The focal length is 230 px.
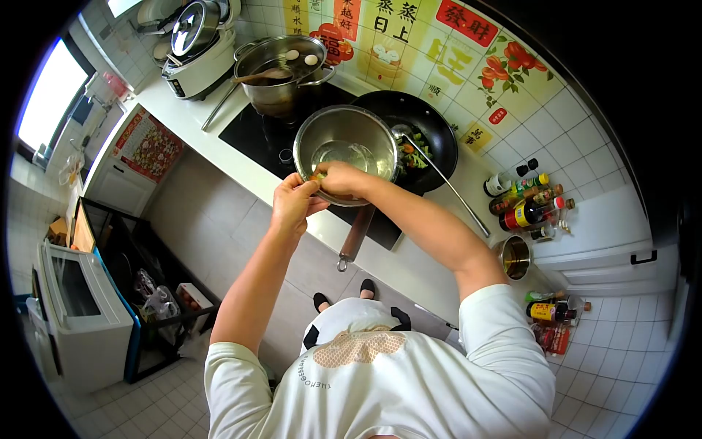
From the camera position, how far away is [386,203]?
33.5 centimetres

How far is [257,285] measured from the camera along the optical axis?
29.2cm

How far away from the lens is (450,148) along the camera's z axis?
567mm

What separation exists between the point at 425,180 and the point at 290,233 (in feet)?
1.432

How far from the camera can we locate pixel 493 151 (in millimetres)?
834

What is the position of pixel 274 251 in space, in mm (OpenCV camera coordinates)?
(-109, 34, 305)

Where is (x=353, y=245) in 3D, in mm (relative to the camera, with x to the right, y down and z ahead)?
(3, 35, 428)

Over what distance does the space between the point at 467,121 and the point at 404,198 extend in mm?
494

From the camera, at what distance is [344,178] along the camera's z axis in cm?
35.5

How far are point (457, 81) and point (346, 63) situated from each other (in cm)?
39.6

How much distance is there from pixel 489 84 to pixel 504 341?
591 millimetres

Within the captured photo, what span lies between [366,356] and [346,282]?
103.6cm

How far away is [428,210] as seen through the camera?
0.304m

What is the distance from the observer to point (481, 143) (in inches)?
24.49

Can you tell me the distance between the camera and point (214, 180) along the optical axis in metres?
1.244

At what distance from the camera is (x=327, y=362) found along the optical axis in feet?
0.865

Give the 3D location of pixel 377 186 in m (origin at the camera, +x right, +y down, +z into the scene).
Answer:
(0.039, -0.062, 0.335)
